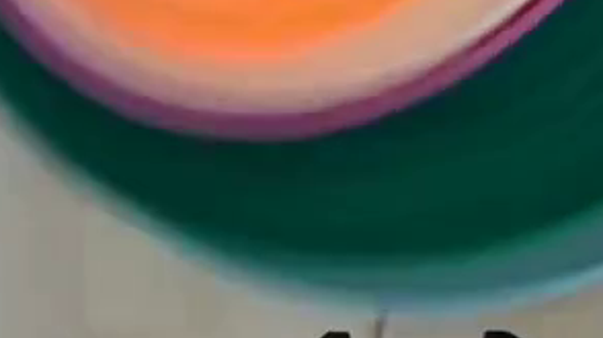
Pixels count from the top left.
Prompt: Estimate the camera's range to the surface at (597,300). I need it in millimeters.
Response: About 179mm

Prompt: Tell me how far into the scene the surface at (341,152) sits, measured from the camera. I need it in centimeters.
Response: About 17.2cm

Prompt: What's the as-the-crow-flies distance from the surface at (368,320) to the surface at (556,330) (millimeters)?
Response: About 55mm

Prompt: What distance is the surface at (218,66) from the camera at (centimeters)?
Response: About 17.6cm

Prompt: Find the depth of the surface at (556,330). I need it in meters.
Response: About 0.182m

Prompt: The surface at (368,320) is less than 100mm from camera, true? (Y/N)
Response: N

